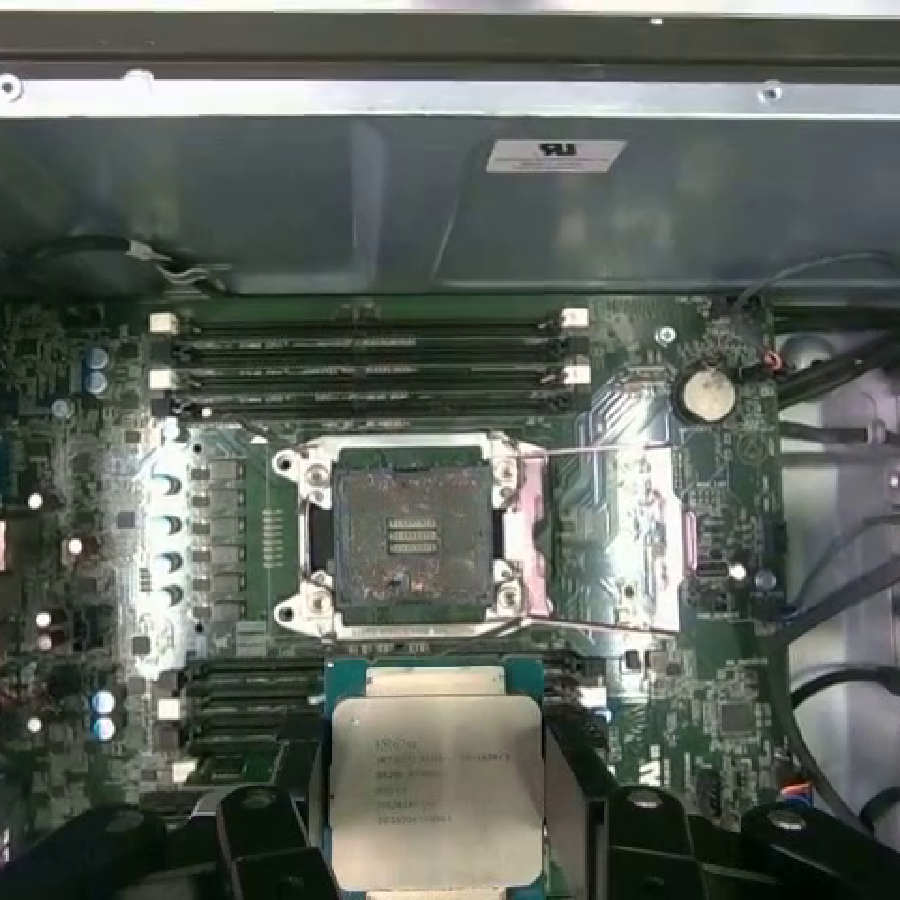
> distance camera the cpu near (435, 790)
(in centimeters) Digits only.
15.0
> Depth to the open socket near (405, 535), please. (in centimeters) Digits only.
27.5
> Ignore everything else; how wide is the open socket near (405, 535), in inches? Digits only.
3.4
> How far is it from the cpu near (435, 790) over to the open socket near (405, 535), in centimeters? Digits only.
13.1
